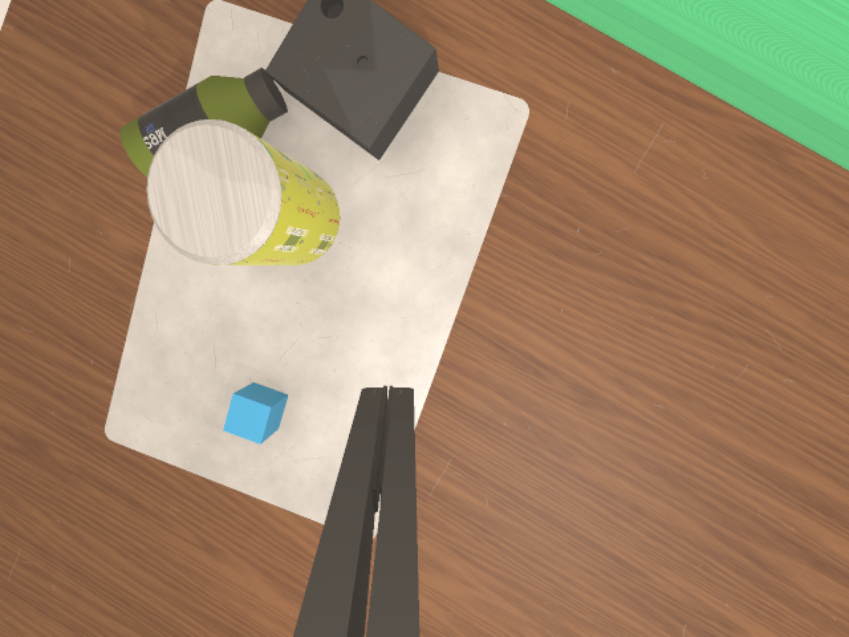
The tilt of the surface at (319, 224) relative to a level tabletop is 90 degrees.
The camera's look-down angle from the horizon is 81 degrees.
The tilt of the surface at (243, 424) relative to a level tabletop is 0 degrees.
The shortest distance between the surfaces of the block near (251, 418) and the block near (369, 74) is 198 mm.
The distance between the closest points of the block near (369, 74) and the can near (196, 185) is 35 mm.
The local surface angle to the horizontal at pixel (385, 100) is 0 degrees.
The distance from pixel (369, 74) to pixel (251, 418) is 255 mm.
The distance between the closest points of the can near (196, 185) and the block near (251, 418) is 101 mm.
